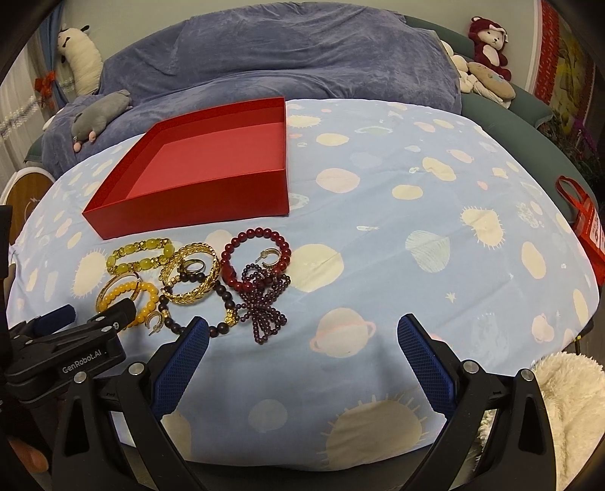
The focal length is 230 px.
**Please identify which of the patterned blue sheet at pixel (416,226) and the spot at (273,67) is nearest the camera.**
the patterned blue sheet at pixel (416,226)

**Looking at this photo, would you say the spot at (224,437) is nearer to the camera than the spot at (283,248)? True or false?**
true

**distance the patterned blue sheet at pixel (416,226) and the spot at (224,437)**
9.1 in

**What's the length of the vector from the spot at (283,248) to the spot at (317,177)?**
4.3 in

